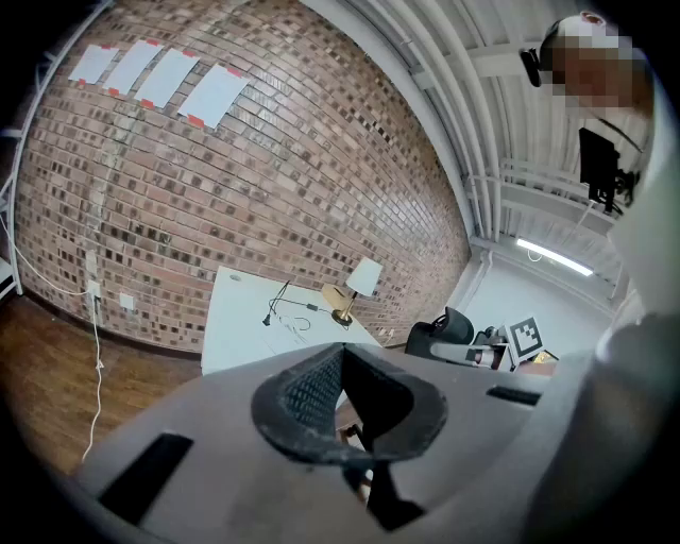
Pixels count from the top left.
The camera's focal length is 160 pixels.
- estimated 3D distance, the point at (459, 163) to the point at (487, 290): 254.9 centimetres.
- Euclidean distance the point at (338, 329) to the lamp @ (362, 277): 29.2 centimetres.
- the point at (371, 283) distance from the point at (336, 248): 37.8 centimetres.
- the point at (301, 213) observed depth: 85.3 centimetres.
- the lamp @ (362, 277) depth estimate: 81.0 centimetres.
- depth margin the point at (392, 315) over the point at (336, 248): 84.4 centimetres.
